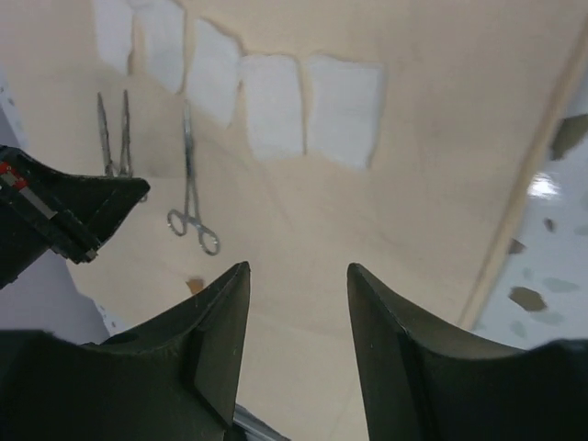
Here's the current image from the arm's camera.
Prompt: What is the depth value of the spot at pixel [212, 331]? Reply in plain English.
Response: The spot at pixel [212, 331] has a depth from the camera of 3.4 inches.

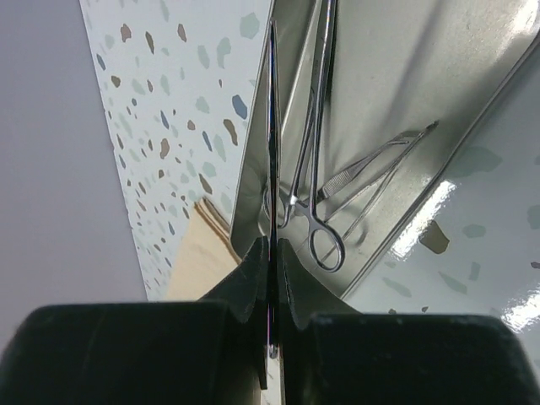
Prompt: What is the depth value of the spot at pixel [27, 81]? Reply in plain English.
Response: The spot at pixel [27, 81] has a depth from the camera of 11.6 inches.

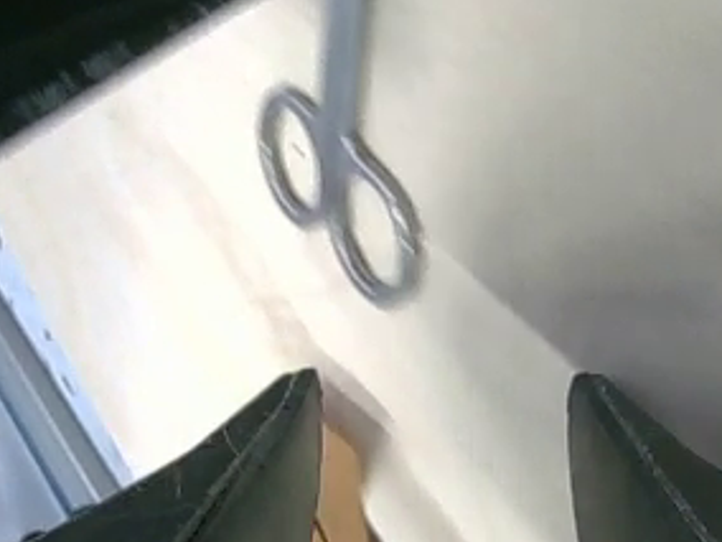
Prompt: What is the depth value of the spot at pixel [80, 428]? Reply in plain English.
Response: The spot at pixel [80, 428] has a depth from the camera of 20.8 inches.

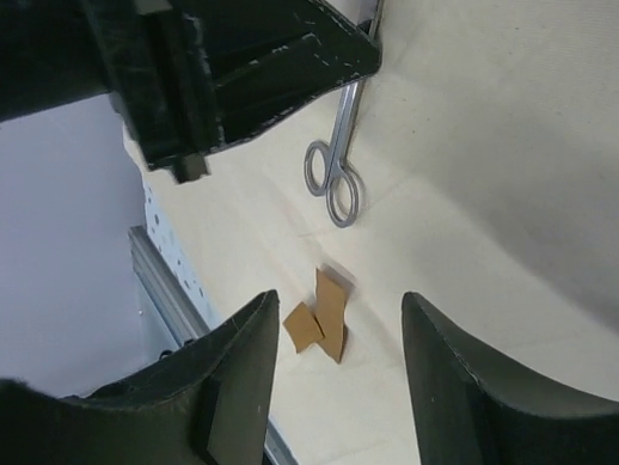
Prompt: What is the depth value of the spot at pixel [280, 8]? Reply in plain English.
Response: The spot at pixel [280, 8] has a depth from the camera of 5.9 inches.

